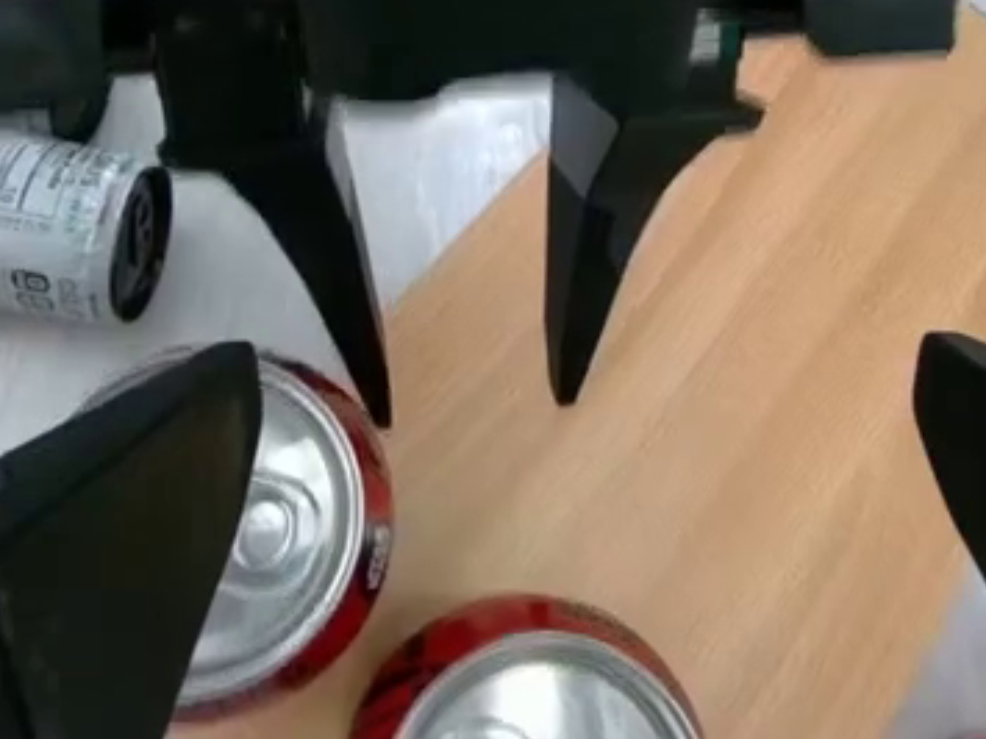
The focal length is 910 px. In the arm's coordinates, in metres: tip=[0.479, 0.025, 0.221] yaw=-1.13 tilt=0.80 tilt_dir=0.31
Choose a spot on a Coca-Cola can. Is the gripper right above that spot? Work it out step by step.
Coca-Cola can: pixel (309, 562)
Going straight down, the gripper lands at: (462, 553)
Offset right in the picture ≈ -0.035 m
Offset up in the picture ≈ -0.015 m
Picture right, in the arm's axes = (cos(yaw), sin(yaw)) = (cos(-1.13), sin(-1.13)) = (0.427, -0.904)
Picture up, in the arm's axes = (-sin(yaw), cos(yaw)) = (0.904, 0.427)
Move = offset right × picture right + offset up × picture up = -0.035 × (0.427, -0.904) + (-0.015) × (0.904, 0.427) = (-0.029, 0.025) m
Goal = tip + move = (0.479, 0.025) + (-0.029, 0.025) = (0.450, 0.050) m
Length of the move = √((-0.029)² + 0.025²) = 0.038 m
Lined up (within 0.02 m)? 0.038 ≥ 0.02, so no
